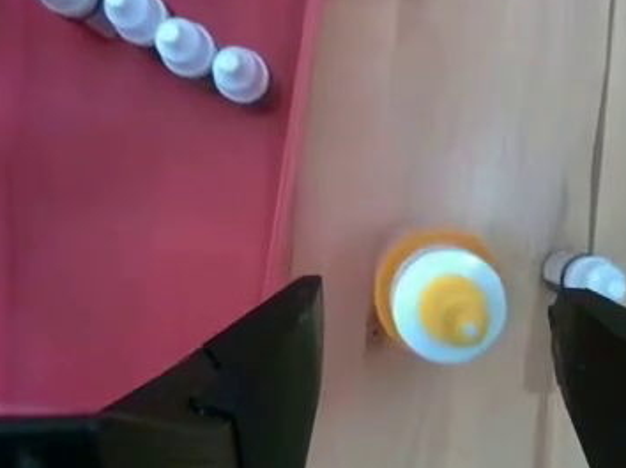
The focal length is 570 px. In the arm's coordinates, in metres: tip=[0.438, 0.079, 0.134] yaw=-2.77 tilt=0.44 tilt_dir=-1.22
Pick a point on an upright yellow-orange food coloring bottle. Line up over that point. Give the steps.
Upright yellow-orange food coloring bottle: pixel (439, 301)
Spot straight below the gripper: (437, 298)
Error right in the image ≈ 0.000 m
Error up in the image ≈ 0.000 m
Image right, in the arm's axes = (cos(yaw), sin(yaw)) = (cos(-2.77), sin(-2.77)) = (-0.932, -0.363)
Image up, in the arm's axes = (-sin(yaw), cos(yaw)) = (0.363, -0.932)
Move = error right × image right + error up × image up = 0.000 × (-0.932, -0.363) + 0.000 × (0.363, -0.932) = (0.000, 0.000) m
Goal = tip + move = (0.438, 0.079) + (0.000, 0.000) = (0.438, 0.079) m
Distance to move = √(0.000² + 0.000²) = 0.000 m
Lined up before the move (within 0.02 m)? 0.000 < 0.02, so yes
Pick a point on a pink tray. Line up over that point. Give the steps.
Pink tray: pixel (87, 271)
Spot straight below the gripper: (437, 298)
Error right in the image ≈ -0.129 m
Error up in the image ≈ 0.004 m
Image right, in the arm's axes = (cos(yaw), sin(yaw)) = (cos(-2.77), sin(-2.77)) = (-0.932, -0.363)
Image up, in the arm's axes = (-sin(yaw), cos(yaw)) = (0.363, -0.932)
Move = error right × image right + error up × image up = -0.129 × (-0.932, -0.363) + 0.004 × (0.363, -0.932) = (0.122, 0.043) m
Goal = tip + move = (0.438, 0.079) + (0.122, 0.043) = (0.560, 0.122) m
Distance to move = √(0.122² + 0.043²) = 0.129 m
Lined up before the move (within 0.02 m)? 0.129 ≥ 0.02, so no
